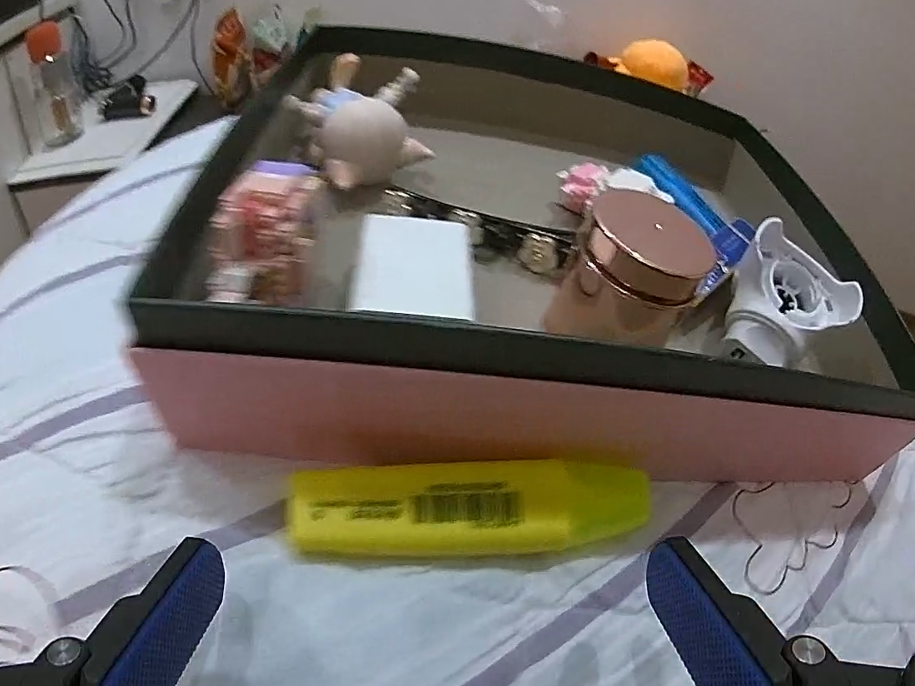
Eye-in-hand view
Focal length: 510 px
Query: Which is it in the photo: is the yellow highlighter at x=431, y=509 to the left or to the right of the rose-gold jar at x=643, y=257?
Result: left
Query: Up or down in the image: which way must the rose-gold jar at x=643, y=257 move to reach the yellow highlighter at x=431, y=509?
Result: down
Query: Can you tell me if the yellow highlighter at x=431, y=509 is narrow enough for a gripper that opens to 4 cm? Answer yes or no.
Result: yes
